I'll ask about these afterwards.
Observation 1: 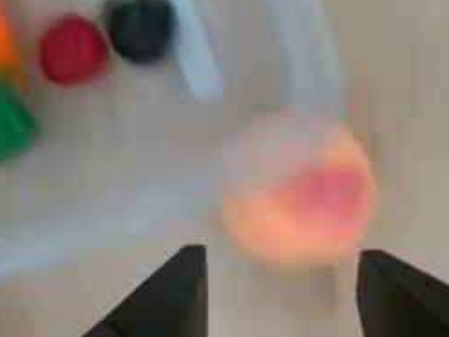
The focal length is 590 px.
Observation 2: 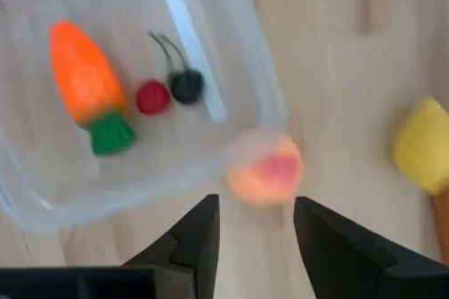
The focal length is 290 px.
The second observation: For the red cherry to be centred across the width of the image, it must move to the right.
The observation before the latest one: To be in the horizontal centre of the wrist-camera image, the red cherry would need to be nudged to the right.
